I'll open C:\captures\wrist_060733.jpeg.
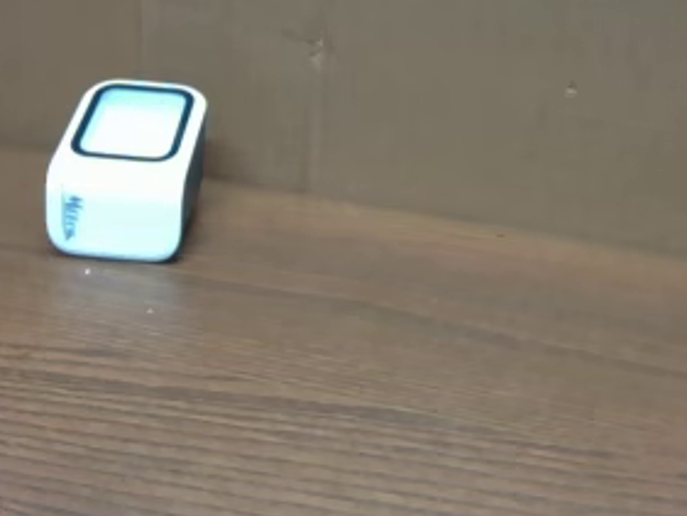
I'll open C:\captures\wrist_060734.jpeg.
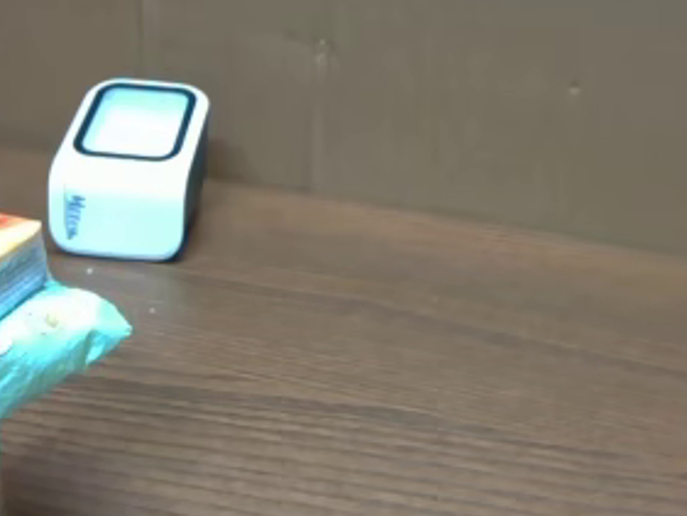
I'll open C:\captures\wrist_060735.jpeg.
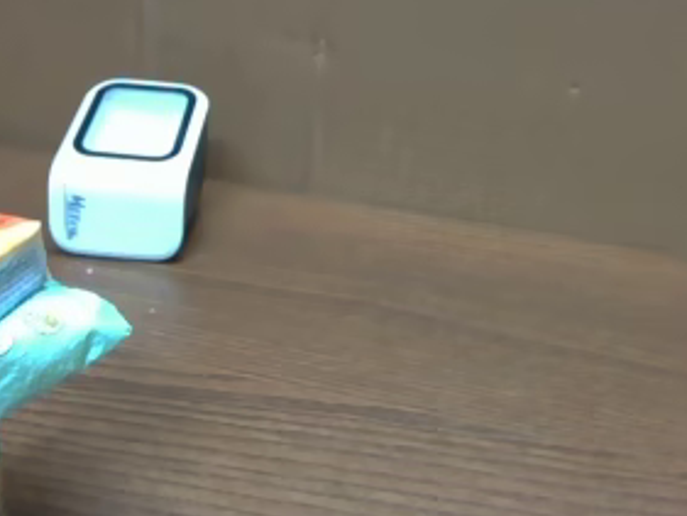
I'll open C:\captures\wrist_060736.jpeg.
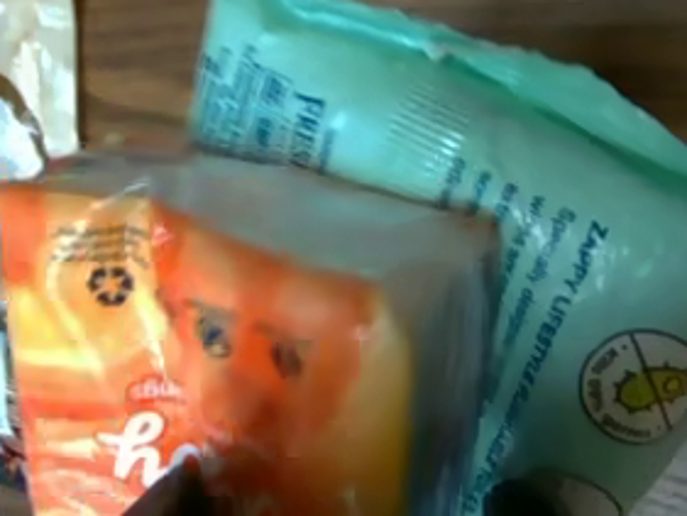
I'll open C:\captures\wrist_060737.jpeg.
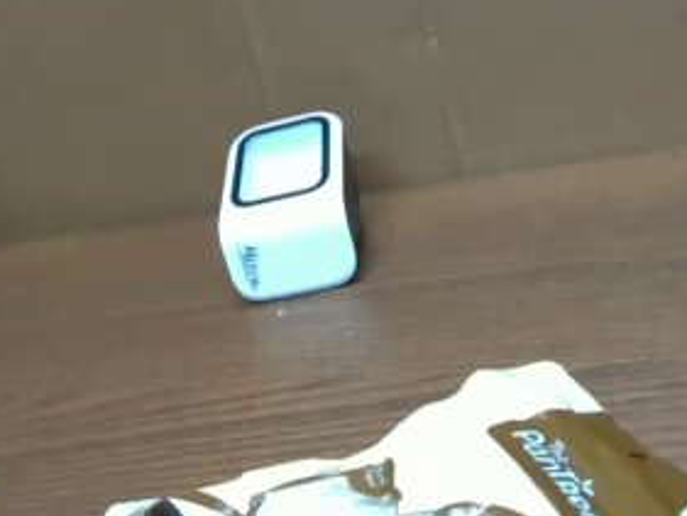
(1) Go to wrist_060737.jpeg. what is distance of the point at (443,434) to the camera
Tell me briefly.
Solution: Somewhere near 13.7 in.
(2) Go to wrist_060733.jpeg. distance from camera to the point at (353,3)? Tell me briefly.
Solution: 22.7 in, roughly.
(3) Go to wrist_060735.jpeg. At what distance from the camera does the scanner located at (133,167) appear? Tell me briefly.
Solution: It's 20.0 in away.
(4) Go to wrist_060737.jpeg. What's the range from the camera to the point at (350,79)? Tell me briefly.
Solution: Around 24.9 in.
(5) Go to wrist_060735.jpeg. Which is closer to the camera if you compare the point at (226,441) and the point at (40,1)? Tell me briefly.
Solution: The point at (226,441) is the nearer one.
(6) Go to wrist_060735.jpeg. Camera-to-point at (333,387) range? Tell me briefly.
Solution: Roughly 16.5 in.
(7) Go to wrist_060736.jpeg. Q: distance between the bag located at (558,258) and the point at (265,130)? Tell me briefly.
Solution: approx 1.5 in
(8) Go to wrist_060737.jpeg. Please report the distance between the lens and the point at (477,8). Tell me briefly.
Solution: Depth: 22.6 in.
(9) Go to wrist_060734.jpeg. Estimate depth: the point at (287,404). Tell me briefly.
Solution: I'd estimate 16.0 in.
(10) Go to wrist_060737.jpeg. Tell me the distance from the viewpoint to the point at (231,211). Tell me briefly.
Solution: Looks like 21.4 in.
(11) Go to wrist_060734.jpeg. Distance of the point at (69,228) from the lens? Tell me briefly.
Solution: It's about 20.2 in away.
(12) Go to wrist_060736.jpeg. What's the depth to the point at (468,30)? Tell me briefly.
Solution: Close to 7.4 in.
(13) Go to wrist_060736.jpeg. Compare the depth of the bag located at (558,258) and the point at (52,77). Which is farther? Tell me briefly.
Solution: The more distant is the point at (52,77).
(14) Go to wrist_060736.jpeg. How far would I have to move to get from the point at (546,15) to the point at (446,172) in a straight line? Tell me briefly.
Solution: I'd say 4.4 in.
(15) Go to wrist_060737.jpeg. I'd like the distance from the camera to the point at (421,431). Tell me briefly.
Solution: The point at (421,431) sits about 14.1 in away.
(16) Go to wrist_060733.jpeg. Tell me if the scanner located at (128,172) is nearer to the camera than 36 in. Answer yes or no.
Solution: Yes.
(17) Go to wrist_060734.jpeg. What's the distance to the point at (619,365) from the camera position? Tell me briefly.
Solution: I'd say 18.0 in.
